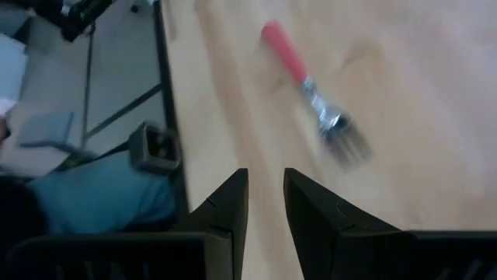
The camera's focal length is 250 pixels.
(1) Relative move from jaws to the fork near <310, 90>?
A) 48 millimeters to the left, 15 millimeters up, 142 millimeters forward
B) 48 millimeters to the right, 15 millimeters up, 142 millimeters forward
Solution: B
